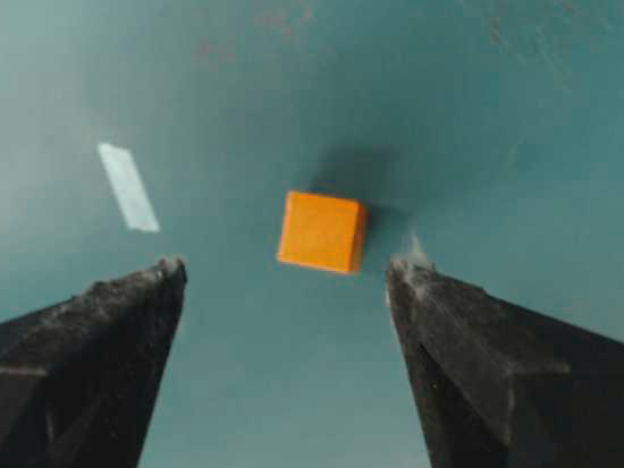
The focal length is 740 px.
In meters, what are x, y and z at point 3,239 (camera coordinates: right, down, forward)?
(-0.130, 0.002, 0.307)

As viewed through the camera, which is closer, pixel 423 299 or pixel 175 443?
pixel 423 299

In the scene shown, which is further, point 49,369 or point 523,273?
point 523,273

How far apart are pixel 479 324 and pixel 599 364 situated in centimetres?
2.0

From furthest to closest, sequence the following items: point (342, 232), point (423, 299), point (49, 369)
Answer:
point (342, 232) → point (423, 299) → point (49, 369)

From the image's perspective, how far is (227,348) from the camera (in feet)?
0.938

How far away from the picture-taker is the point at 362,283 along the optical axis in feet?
0.907

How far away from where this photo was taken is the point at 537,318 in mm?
109

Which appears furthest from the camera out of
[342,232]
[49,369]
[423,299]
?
[342,232]

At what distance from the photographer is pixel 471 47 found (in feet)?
0.890

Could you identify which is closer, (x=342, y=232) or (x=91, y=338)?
(x=91, y=338)

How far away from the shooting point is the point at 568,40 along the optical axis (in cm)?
26.4

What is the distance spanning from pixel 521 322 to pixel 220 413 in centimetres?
19.8

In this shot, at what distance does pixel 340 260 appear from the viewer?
25.3cm

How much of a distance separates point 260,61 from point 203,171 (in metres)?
0.048

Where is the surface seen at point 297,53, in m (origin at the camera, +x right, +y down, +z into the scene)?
(-0.005, -0.069, 0.284)

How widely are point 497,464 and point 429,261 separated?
0.158m

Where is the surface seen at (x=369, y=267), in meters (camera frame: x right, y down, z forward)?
(0.021, 0.013, 0.276)

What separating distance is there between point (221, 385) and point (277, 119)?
0.106 m

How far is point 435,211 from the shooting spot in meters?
0.272

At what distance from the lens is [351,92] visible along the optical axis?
0.916ft

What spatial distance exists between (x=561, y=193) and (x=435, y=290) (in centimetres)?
15.6

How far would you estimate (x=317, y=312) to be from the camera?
27.9cm
